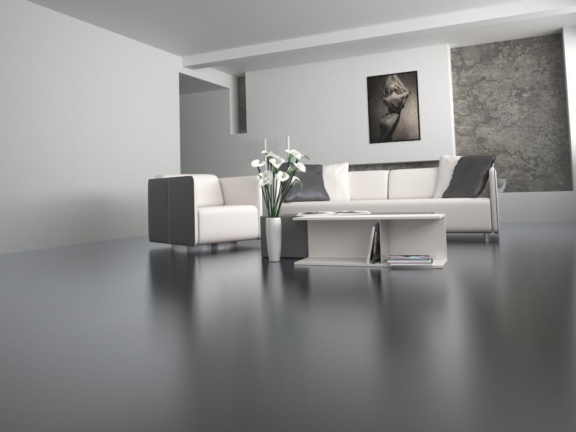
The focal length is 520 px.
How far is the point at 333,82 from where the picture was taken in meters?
7.85

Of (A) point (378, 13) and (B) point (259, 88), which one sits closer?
(A) point (378, 13)

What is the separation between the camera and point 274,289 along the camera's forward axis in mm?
2706

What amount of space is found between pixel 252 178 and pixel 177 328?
3.12 meters

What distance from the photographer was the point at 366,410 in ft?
4.01

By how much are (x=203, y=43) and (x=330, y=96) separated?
2174 millimetres

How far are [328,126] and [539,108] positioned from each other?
116 inches

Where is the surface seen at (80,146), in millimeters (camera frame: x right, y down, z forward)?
(-2301, -766, 5752)

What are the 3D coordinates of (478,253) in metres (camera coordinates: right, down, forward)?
(1.39, 0.27, 3.85)

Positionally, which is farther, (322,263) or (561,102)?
(561,102)

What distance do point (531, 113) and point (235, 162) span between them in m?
4.54

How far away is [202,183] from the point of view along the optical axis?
528 centimetres

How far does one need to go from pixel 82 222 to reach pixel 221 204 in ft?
5.43

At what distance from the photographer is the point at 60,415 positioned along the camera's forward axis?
1.26m

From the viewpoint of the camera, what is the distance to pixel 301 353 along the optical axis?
165 cm

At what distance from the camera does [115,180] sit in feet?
20.5

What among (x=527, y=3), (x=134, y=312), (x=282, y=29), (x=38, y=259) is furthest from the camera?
(x=282, y=29)

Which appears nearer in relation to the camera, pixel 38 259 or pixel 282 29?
pixel 38 259

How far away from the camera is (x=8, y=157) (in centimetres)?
496

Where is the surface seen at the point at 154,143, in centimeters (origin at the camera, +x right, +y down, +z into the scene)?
(-178, -96, 689)

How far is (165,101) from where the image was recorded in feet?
23.2

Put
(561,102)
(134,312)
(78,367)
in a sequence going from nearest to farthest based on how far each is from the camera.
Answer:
(78,367) → (134,312) → (561,102)

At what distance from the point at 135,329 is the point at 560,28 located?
6.76 meters
